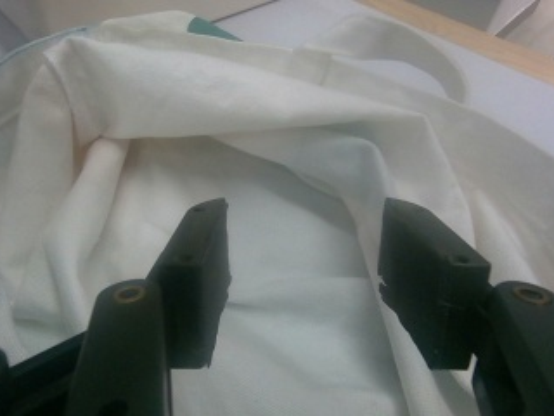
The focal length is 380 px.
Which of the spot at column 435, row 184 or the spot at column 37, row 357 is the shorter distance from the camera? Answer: The spot at column 37, row 357
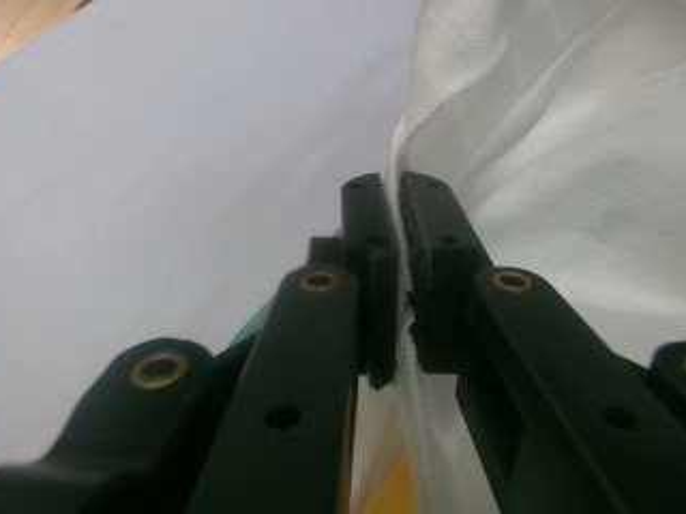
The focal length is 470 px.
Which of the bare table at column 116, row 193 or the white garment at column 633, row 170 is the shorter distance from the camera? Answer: The white garment
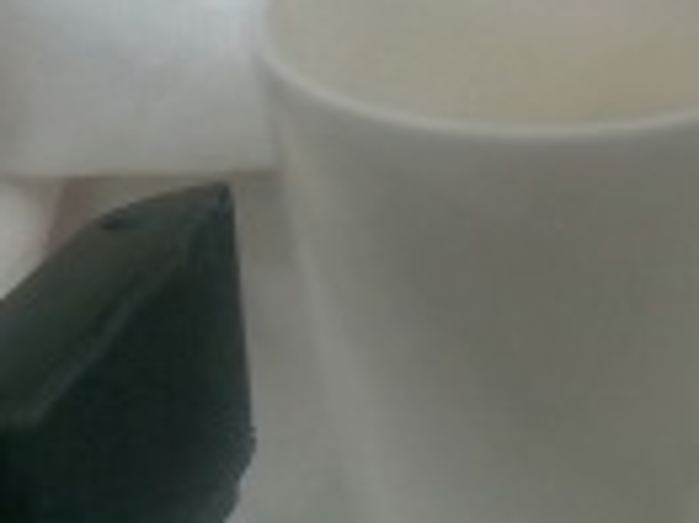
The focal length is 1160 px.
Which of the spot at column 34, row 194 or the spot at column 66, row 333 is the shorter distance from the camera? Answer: The spot at column 66, row 333
